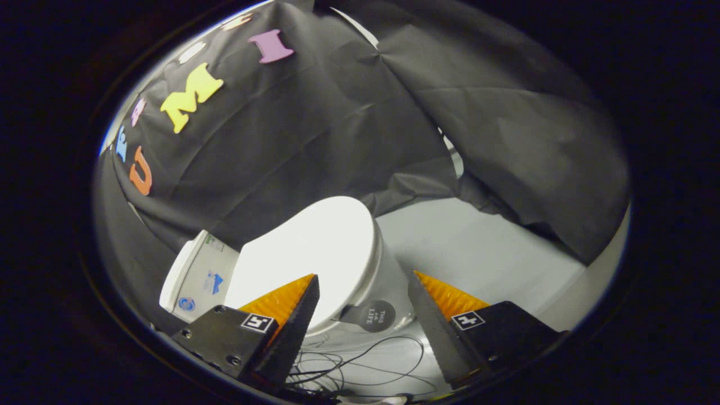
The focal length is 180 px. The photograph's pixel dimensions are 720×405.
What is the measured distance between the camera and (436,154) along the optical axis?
855 mm

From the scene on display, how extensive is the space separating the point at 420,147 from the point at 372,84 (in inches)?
16.98

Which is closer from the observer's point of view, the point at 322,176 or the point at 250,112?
the point at 250,112

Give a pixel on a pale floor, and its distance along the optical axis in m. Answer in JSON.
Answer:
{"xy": [484, 247], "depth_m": 0.611}

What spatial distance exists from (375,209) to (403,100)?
0.74 metres

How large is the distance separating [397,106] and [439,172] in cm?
46.3

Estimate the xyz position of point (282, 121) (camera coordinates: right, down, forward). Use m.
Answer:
(-0.403, -0.468, 0.729)

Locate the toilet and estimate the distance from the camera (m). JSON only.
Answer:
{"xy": [360, 292], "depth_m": 0.234}

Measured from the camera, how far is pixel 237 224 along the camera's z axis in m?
0.96

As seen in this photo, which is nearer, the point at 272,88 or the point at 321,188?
the point at 272,88

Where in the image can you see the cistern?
(197, 275)

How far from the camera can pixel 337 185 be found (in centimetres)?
104.5

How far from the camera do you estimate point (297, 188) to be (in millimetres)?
982

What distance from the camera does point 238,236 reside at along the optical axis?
3.312 ft

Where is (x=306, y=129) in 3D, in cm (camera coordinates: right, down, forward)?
(-29.2, -43.4, 80.0)

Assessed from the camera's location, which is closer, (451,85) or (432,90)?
(451,85)

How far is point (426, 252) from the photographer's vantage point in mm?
766

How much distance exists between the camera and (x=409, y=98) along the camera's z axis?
2.200 ft

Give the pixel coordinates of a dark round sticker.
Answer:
(376, 316)

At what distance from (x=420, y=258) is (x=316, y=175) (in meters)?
0.73

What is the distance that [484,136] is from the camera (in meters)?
0.46
